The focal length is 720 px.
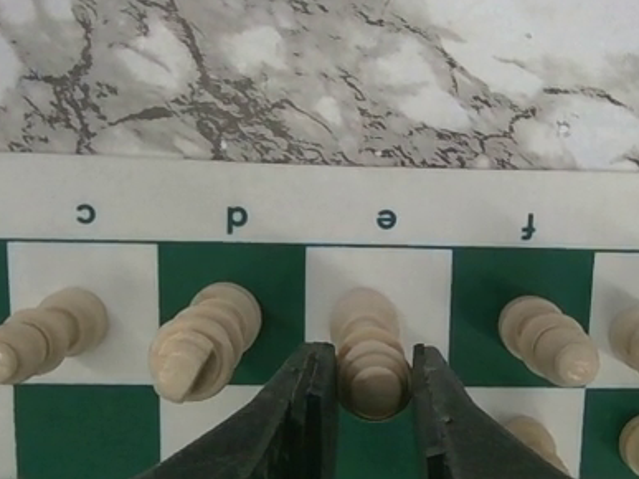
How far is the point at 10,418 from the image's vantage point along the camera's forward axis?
191 millimetres

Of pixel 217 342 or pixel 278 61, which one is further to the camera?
pixel 278 61

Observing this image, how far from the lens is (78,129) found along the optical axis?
18.5cm

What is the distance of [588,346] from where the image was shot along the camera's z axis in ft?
0.470

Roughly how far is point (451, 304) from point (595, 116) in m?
0.060

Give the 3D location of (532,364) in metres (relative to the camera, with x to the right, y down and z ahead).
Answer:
(0.050, 0.029, 0.162)

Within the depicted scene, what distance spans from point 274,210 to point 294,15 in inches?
1.89

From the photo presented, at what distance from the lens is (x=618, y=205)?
17.8 cm

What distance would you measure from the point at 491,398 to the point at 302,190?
7.3 centimetres

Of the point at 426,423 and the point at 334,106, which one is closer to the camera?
the point at 426,423

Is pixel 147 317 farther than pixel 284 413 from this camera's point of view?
Yes

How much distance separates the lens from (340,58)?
0.590 feet

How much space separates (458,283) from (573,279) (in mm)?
30

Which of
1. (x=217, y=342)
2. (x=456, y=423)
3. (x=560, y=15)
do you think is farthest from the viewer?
(x=560, y=15)

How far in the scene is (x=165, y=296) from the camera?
18.6 centimetres

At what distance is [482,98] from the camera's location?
179 mm

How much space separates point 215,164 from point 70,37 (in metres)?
0.046

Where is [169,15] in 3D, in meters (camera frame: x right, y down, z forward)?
(-0.036, -0.054, 0.181)

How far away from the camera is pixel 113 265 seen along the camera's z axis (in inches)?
7.33

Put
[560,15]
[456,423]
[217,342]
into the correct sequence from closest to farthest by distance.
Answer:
1. [456,423]
2. [217,342]
3. [560,15]

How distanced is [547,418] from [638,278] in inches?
1.74

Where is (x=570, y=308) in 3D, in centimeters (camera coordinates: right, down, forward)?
(6.6, 1.8, 18.1)

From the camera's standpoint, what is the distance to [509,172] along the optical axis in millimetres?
179
